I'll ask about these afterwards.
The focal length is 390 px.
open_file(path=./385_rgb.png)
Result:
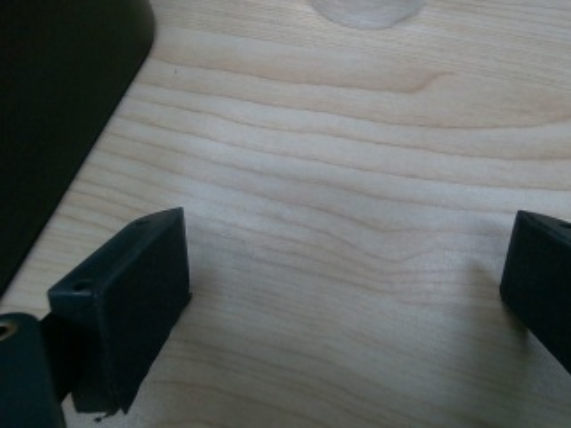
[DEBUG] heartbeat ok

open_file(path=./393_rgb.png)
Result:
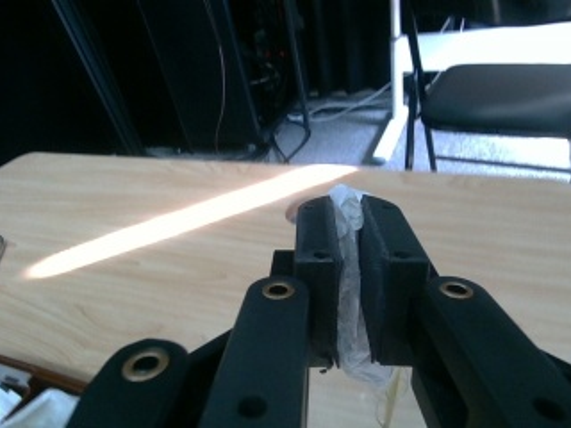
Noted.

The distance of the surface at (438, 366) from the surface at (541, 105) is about 93.8 centimetres.
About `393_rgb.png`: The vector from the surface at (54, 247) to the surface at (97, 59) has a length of 118.3 centimetres.
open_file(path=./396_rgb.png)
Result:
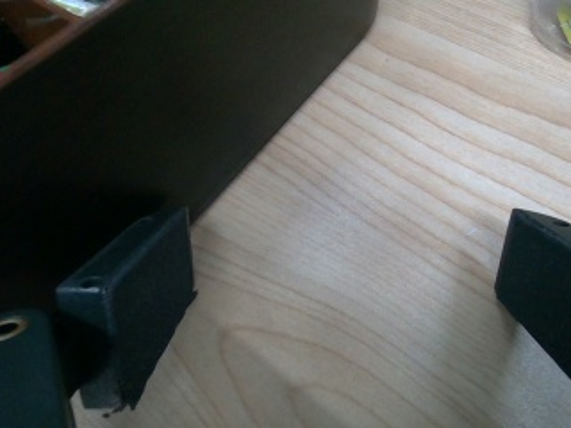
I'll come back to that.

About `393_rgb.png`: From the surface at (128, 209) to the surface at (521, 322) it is 41.2 centimetres.
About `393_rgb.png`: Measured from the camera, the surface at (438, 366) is 6.7 centimetres away.
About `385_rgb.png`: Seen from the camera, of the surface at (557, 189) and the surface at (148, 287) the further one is the surface at (557, 189).
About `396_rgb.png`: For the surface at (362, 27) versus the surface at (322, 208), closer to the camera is the surface at (322, 208).
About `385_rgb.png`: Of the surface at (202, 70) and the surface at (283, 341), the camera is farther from the surface at (202, 70).
